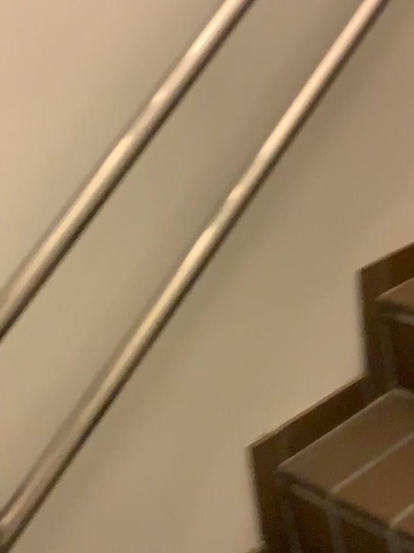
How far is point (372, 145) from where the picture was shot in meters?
1.47

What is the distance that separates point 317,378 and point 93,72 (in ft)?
2.19

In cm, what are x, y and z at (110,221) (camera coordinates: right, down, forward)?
(-12, -7, 113)

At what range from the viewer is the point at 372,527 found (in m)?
1.26

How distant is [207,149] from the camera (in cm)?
120

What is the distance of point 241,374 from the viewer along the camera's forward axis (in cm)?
136

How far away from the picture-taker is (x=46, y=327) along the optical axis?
1.08 m

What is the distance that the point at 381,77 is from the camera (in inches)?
57.4

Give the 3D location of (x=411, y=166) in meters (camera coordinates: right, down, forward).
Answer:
(0.34, -0.19, 1.55)

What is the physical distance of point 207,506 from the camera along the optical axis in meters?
1.36

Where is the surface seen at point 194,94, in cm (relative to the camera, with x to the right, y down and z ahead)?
(-2, -24, 118)

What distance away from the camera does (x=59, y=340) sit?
1.10 m

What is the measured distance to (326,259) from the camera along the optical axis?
4.75 ft
